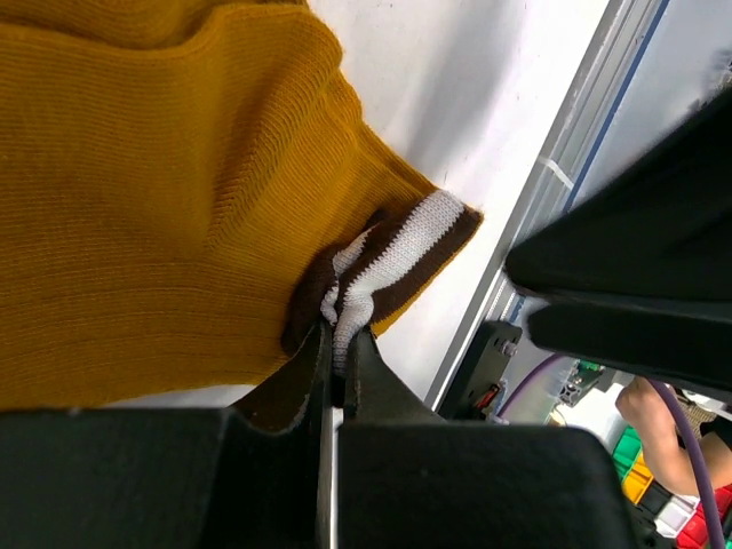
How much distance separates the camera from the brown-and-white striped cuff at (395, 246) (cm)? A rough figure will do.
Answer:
~14 centimeters
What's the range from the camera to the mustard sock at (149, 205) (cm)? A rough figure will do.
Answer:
~9 centimeters
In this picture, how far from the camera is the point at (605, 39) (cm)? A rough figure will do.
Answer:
~25 centimeters
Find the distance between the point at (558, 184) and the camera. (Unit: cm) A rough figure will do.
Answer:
~29 centimeters
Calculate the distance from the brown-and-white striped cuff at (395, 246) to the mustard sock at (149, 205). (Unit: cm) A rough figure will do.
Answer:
~7 centimeters
